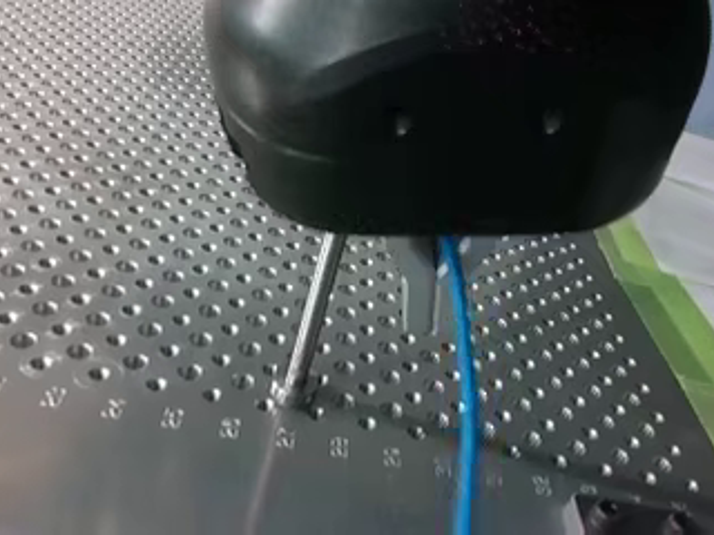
- What depth would a depth sensor at the camera report for pixel x=94, y=348?
- Along the camera's viewing axis, pixel x=94, y=348 is 25.7 centimetres out.
- Which is the closer of the two, the perforated metal desk located at x=36, y=224 or the slim upright metal post located at x=306, y=319?
- Of the perforated metal desk located at x=36, y=224 and the slim upright metal post located at x=306, y=319, the one in front from the camera's view is the slim upright metal post.
- Distance of pixel x=487, y=429 from the lens?
- In this image, the depth of pixel x=487, y=429 is roughly 27.5 centimetres.
- Tell me how far into the scene pixel x=61, y=232 sits, measured from the camera.
- From where the picture was taken, pixel x=61, y=232 is about 31.4 centimetres away.
- What's the camera depth reading for pixel x=353, y=478?
- Along the camera's viewing axis, pixel x=353, y=478 is 23.5 centimetres out.
- Estimate the distance from the camera to pixel x=143, y=467.
- The range from the camera to pixel x=143, y=467 is 21.8 centimetres.
